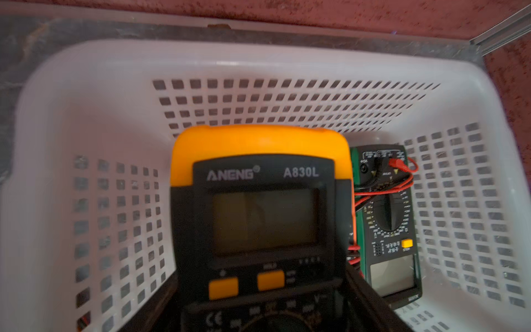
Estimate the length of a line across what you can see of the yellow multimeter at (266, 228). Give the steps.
Real size ≈ 6.8 cm
Edge pixels: (172, 228), (351, 228)
Size in the image = 351 - 172 = 179 px
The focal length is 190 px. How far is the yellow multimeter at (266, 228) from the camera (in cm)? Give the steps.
Distance = focal length * real size / size in the image = 190 * 6.8 / 179 = 7.2 cm
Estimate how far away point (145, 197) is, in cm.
14.9
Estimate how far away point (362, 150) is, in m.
0.20
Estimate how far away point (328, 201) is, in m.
0.07
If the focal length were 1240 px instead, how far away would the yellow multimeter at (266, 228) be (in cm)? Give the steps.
Distance = focal length * real size / size in the image = 1240 * 6.8 / 179 = 47.1 cm
